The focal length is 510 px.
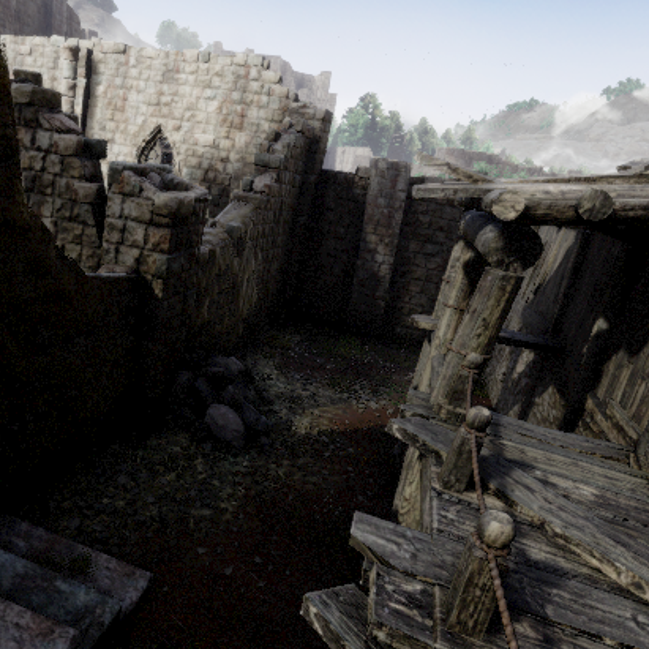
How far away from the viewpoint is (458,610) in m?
3.34

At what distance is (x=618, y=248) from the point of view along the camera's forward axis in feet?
28.2

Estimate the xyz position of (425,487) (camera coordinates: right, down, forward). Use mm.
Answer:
(886, 1477, 5048)

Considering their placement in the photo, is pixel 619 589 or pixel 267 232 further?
pixel 267 232

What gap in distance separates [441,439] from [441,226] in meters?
14.5

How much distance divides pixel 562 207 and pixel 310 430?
6841 mm

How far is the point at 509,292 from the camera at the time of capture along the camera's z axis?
19.8 ft

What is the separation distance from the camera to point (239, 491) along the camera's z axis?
27.1ft

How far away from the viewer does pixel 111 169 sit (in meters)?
8.16

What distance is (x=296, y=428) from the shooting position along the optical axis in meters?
10.7

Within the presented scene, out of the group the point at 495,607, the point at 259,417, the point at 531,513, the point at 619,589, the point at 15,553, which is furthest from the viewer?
the point at 259,417

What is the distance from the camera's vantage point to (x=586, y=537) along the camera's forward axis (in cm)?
442

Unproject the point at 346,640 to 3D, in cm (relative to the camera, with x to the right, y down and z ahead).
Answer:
(10, 199, 349)

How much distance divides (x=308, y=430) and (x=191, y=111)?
12939 mm

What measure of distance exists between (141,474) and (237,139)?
1304 centimetres

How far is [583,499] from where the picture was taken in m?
5.18

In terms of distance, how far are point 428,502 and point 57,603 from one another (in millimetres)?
3824

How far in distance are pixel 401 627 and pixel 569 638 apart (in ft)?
3.48

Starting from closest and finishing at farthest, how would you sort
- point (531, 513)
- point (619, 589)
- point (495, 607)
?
point (495, 607), point (619, 589), point (531, 513)

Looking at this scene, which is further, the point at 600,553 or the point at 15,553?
the point at 15,553

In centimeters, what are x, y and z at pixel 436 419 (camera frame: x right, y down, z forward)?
(123, 105, 621)

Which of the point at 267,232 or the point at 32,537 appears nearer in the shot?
the point at 32,537

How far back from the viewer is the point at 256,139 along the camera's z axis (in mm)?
17378
